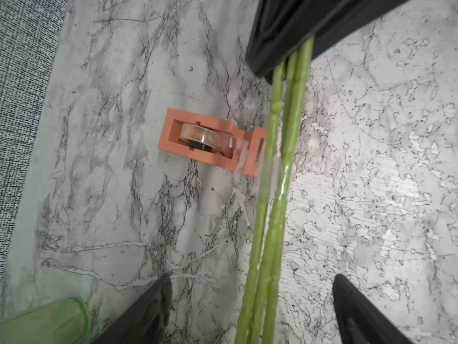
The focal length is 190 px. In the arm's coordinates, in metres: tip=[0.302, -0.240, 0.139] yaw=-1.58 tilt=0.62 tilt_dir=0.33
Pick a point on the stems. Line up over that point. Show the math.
Stems: at (270, 239)
Where the gripper would land: (247, 284)
Offset right in the picture ~ 0.014 m
Offset up in the picture ~ 0.024 m
Picture right, in the arm's axes = (cos(yaw), sin(yaw)) = (cos(-1.58), sin(-1.58)) = (-0.009, -1.000)
Picture up, in the arm's axes = (-sin(yaw), cos(yaw)) = (1.000, -0.009)
Move = offset right * picture right + offset up * picture up = 0.014 * (-0.009, -1.000) + 0.024 * (1.000, -0.009) = (0.024, -0.014) m
Target = tip + move = (0.302, -0.240) + (0.024, -0.014) = (0.326, -0.254) m
Length of the move = sqrt(0.024**2 + (-0.014)**2) = 0.028 m
Lined up before the move (within 0.02 m)? 0.028 >= 0.02, so no
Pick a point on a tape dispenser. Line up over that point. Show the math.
Tape dispenser: at (204, 139)
Where the gripper would land: (247, 284)
Offset right in the picture ~ -0.057 m
Offset up in the picture ~ 0.091 m
Picture right, in the arm's axes = (cos(yaw), sin(yaw)) = (cos(-1.58), sin(-1.58)) = (-0.009, -1.000)
Picture up, in the arm's axes = (-sin(yaw), cos(yaw)) = (1.000, -0.009)
Move = offset right * picture right + offset up * picture up = -0.057 * (-0.009, -1.000) + 0.091 * (1.000, -0.009) = (0.092, 0.056) m
Target = tip + move = (0.302, -0.240) + (0.092, 0.056) = (0.394, -0.184) m
Length of the move = sqrt(0.092**2 + 0.056**2) = 0.108 m
Lined up before the move (within 0.02 m)? 0.108 >= 0.02, so no
